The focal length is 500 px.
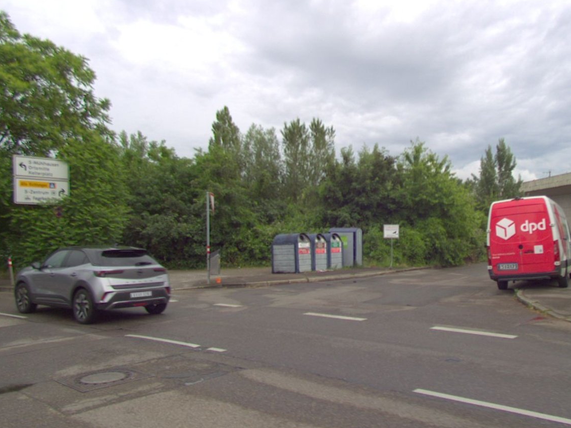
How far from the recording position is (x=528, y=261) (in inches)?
511

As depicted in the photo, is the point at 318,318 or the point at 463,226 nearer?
the point at 318,318

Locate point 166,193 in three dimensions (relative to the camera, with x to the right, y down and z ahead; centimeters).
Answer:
(-739, -124, 3303)

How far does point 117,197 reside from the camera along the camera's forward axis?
77.2ft

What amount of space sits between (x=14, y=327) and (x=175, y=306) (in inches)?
115

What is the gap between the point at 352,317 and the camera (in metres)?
10.1

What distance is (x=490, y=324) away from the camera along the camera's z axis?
8664 mm

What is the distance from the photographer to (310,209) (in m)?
36.2

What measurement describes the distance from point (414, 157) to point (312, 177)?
7776 mm

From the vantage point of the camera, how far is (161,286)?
9.69 metres

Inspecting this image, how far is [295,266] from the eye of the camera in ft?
68.9

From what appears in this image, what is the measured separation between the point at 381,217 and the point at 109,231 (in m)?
15.8

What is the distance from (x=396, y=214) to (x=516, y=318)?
20512mm

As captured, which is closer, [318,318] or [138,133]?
[318,318]

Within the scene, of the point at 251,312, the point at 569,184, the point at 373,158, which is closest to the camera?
the point at 251,312

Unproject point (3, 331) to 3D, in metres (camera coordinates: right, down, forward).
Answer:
(-4.96, 2.04, 9.46)

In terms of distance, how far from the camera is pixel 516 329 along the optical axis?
8.26 m

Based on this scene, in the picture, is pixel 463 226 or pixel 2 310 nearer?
pixel 2 310

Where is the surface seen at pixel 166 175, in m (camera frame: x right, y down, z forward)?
(-7.23, -2.29, 32.33)

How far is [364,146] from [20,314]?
83.4 feet

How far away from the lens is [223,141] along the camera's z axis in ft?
160

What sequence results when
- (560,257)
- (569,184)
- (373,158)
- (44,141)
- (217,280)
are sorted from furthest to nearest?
(569,184)
(373,158)
(44,141)
(217,280)
(560,257)

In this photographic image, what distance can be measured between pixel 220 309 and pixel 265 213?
60.1ft
